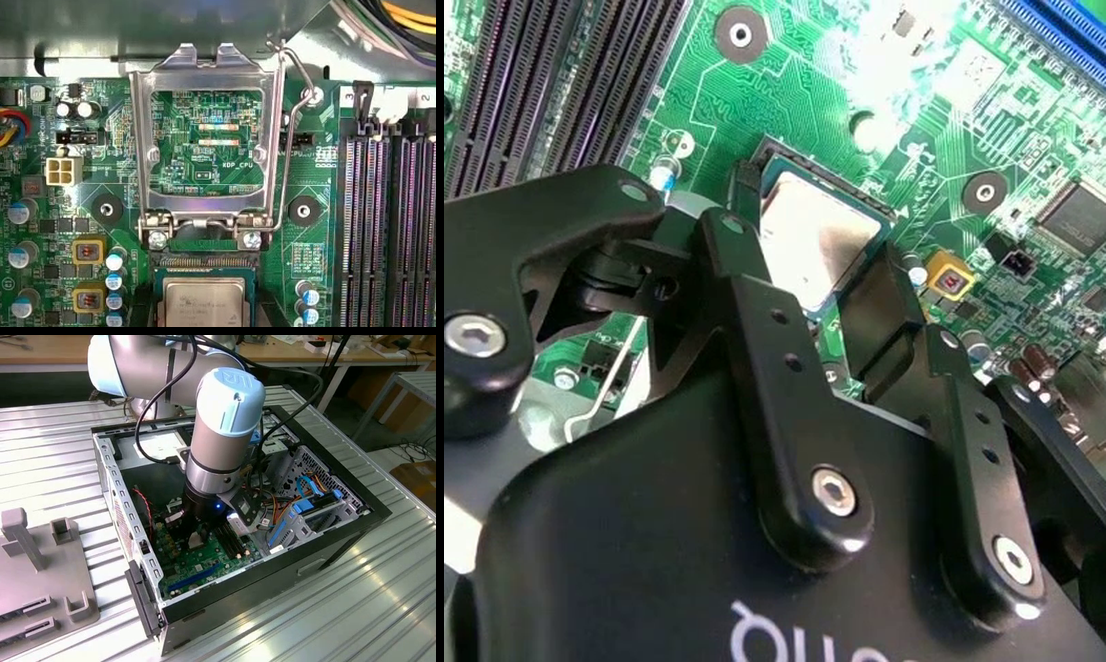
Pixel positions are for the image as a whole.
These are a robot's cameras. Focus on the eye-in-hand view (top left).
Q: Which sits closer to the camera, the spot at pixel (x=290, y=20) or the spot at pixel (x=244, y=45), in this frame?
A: the spot at pixel (x=290, y=20)
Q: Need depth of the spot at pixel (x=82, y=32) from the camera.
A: 4.8 inches
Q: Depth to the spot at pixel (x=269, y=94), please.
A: 5.2 inches
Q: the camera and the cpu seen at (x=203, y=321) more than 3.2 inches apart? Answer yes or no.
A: yes
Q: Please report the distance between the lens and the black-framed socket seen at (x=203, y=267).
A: 6.1 inches
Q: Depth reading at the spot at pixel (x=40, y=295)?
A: 6.1 inches
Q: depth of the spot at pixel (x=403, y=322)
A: 6.4 inches
